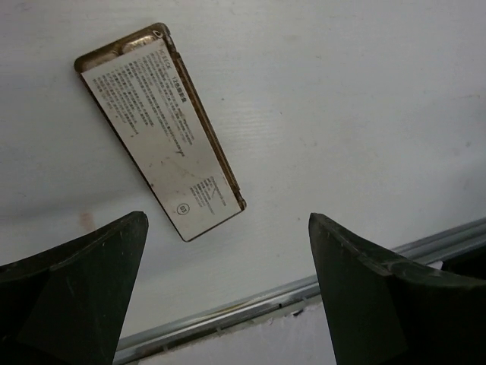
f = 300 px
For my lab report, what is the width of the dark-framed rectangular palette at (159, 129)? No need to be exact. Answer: 5 cm
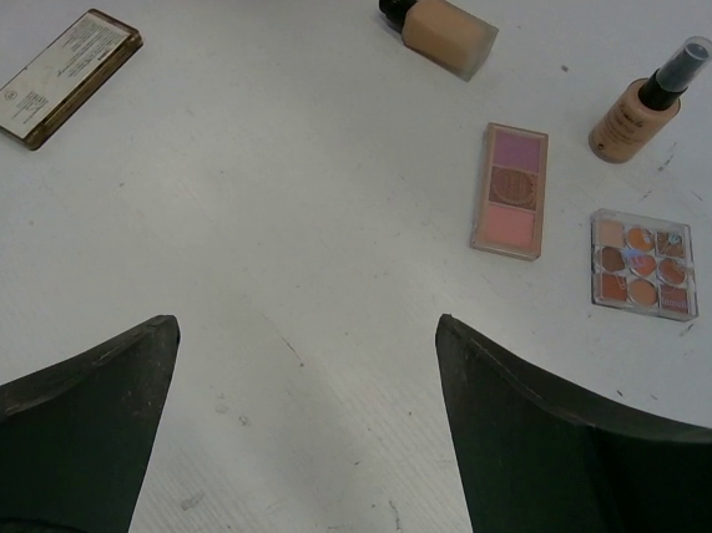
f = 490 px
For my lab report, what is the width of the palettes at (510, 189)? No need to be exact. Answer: 4 cm
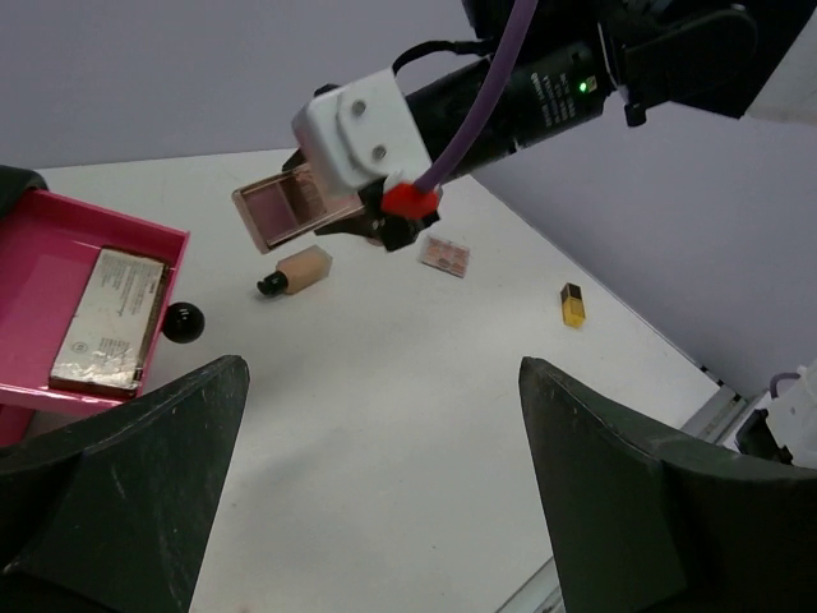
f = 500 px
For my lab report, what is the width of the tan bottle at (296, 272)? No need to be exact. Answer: 4 cm
